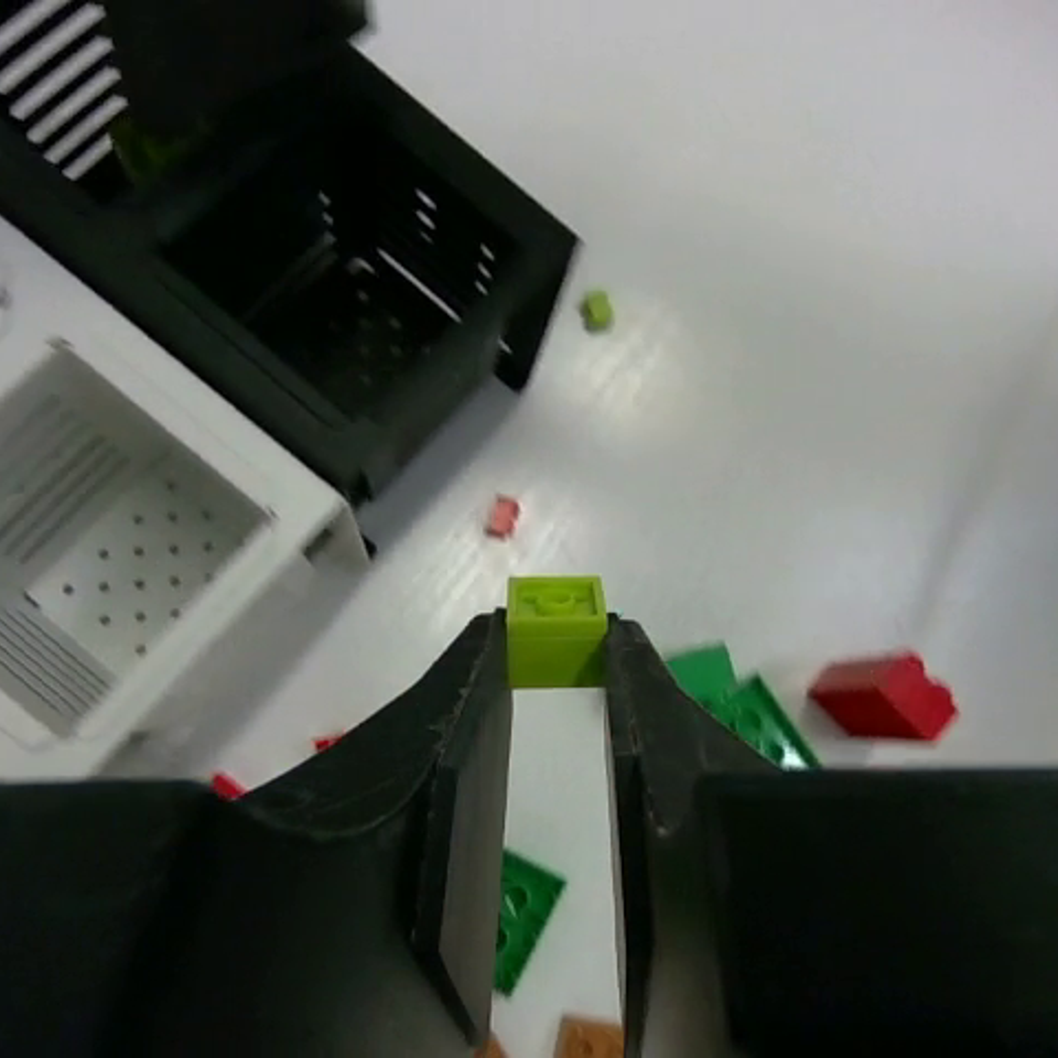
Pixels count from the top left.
Input: Measured from the camera's view, what's the offset of the green brick near [532, 891] from the yellow-green square brick near [556, 616] in left/right, up/down and forward/back? Measure in centimetres.
Output: left by 2, down by 13 and forward by 19
Input: Does the yellow-green square brick near [556, 616] measure over 3 centimeters across? Reply YES or NO.
Output: NO
